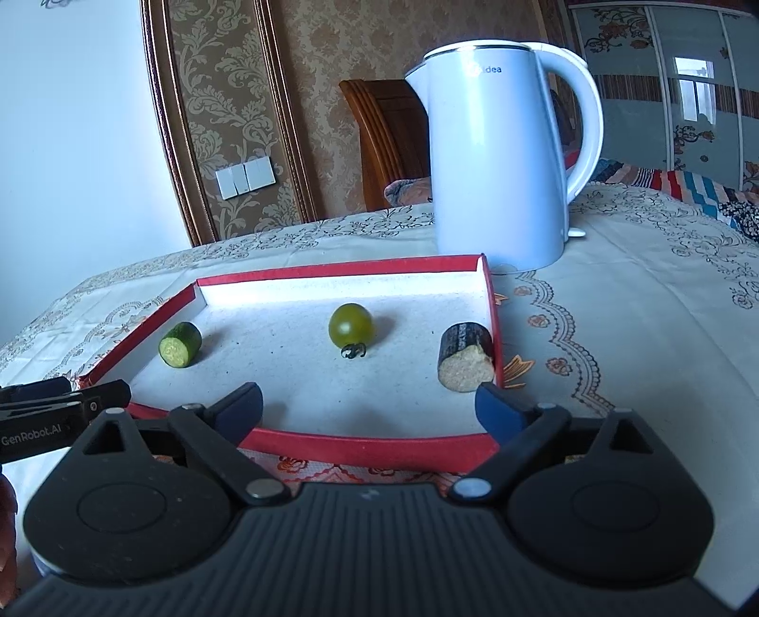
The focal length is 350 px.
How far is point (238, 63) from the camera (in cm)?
84.4
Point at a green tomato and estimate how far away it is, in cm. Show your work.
Pixel: (351, 328)
Endpoints: (346, 303), (356, 355)
Apparent span = √((356 - 346)² + (355 - 303)²) = 53 px
Actual span ≈ 3.7 cm
Depth = focal length · actual span / apparent span = 350 · 3.7 / 53 = 24.4 cm
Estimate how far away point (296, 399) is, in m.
0.227
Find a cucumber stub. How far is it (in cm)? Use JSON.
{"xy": [180, 345], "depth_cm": 27.6}
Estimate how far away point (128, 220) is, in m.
0.852
